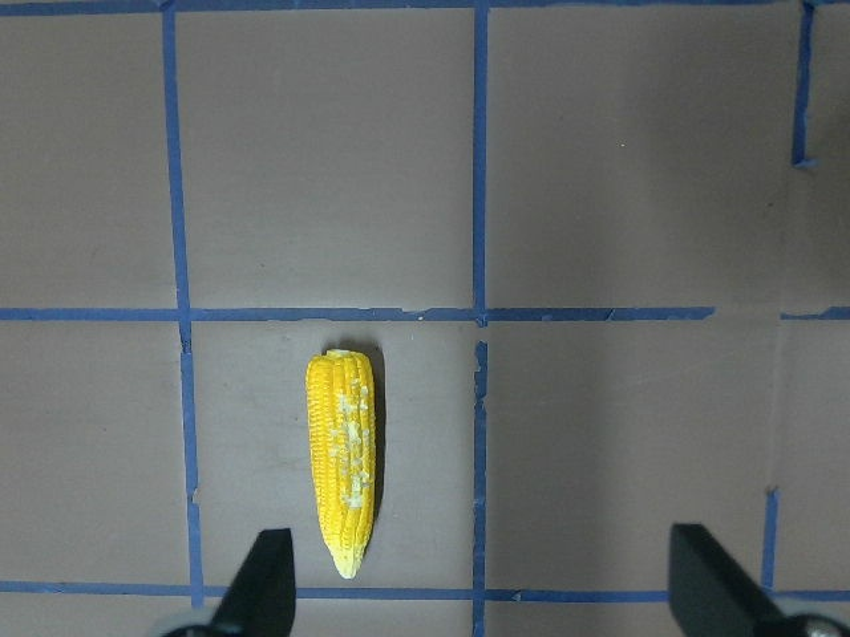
Query: What is the separation between the fingertips and the corn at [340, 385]?
Result: Around 30.4 centimetres, I'd say.
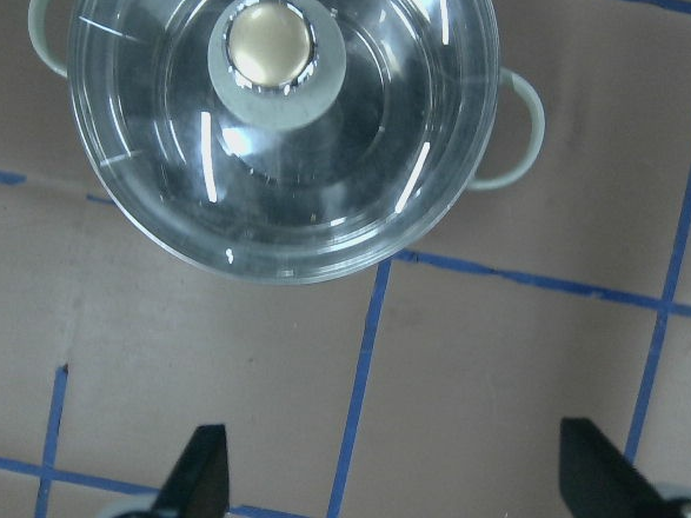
Query: What is the separation between the fingertips and the lid at [285, 111]?
Result: Around 17.1 centimetres, I'd say.
